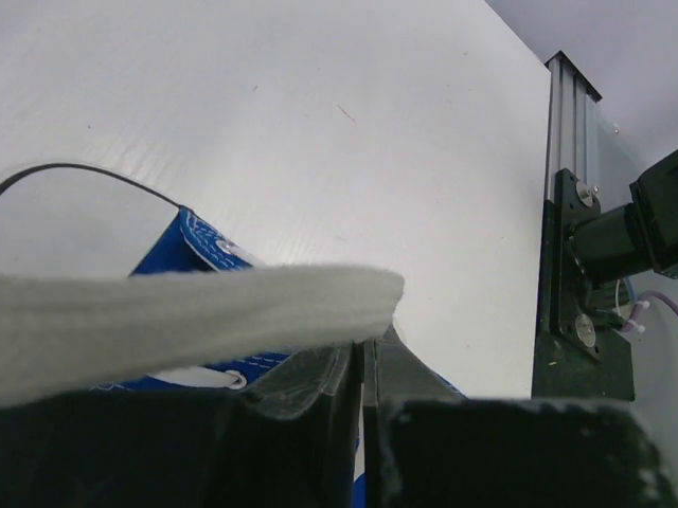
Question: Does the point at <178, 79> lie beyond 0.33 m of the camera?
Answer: No.

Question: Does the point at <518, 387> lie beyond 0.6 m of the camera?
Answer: No.

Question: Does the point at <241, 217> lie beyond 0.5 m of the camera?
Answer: No.

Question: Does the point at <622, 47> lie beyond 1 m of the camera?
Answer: No.

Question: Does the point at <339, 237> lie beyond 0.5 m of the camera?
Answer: No.

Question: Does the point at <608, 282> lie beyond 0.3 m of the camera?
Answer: Yes.

